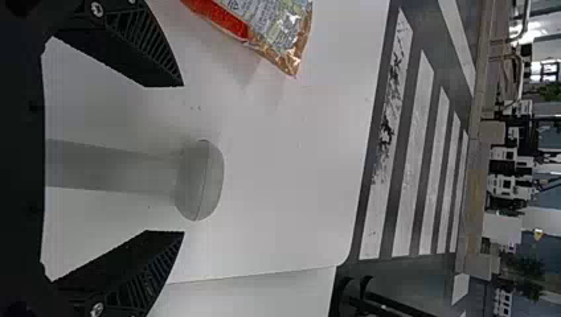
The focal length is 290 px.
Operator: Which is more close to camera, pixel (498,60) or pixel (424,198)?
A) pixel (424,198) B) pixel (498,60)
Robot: A
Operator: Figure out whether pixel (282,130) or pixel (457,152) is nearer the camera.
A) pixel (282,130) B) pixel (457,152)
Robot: A
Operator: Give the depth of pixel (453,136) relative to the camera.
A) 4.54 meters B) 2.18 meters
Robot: A
